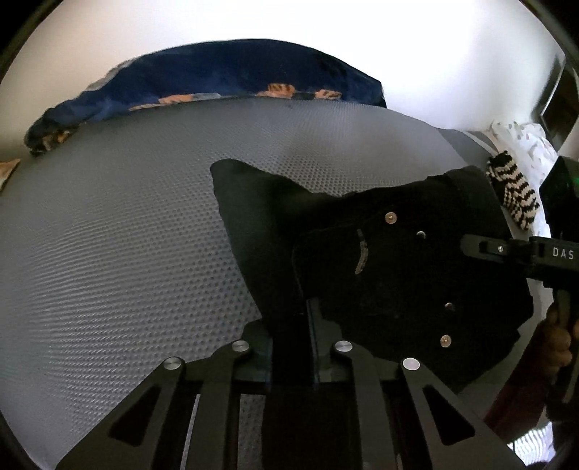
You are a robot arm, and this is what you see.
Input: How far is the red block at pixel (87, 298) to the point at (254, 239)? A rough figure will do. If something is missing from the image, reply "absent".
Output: absent
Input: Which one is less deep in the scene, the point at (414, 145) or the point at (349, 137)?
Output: the point at (349, 137)
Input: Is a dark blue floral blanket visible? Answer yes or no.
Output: yes
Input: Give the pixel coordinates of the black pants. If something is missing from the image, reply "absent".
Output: (380, 260)
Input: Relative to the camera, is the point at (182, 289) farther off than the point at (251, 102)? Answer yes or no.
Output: no
